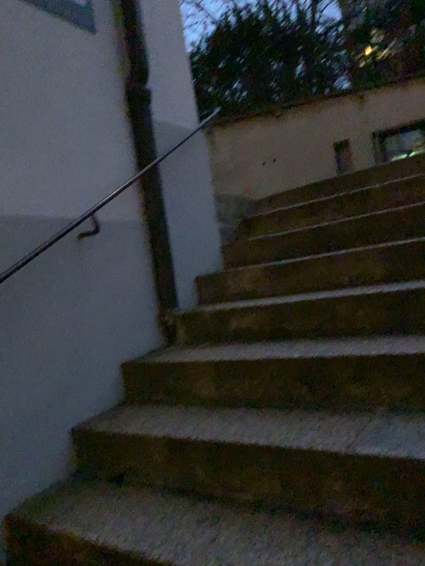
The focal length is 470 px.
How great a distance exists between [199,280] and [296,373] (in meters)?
1.12

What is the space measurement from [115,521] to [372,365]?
94cm

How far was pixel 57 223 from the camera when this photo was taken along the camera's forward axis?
200cm

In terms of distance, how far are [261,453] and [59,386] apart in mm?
919

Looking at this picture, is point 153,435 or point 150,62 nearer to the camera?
point 153,435

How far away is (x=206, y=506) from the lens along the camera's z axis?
1.44 meters

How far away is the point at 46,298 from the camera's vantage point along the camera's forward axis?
74.6 inches

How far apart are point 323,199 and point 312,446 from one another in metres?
1.96

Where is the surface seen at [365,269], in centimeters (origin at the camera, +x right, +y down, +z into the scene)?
(70, -3, 215)

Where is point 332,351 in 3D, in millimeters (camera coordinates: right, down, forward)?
(418, 260, 1636)

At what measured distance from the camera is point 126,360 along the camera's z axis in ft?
7.33

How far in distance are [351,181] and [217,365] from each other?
166 cm

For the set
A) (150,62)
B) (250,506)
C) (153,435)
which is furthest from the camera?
(150,62)

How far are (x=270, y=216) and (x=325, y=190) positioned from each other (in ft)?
1.29

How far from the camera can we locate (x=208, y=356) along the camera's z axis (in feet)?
6.68

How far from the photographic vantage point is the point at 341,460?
1.23 metres

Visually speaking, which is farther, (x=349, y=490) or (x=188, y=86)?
(x=188, y=86)

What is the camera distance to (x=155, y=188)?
2521 mm

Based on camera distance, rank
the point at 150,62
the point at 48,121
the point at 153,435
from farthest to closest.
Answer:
1. the point at 150,62
2. the point at 48,121
3. the point at 153,435

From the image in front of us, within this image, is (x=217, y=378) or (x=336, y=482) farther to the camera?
(x=217, y=378)

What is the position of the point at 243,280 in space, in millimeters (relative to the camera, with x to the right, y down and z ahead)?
(171, 21, 2516)

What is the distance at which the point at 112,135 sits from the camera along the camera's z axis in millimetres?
2355

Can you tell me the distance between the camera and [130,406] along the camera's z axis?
2.02 m
